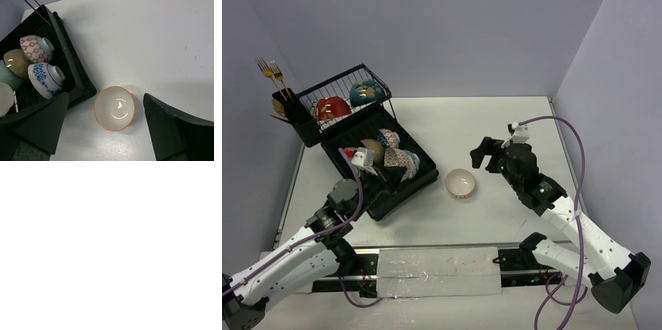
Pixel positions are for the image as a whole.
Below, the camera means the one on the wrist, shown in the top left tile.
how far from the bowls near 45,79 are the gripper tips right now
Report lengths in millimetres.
244 millimetres.

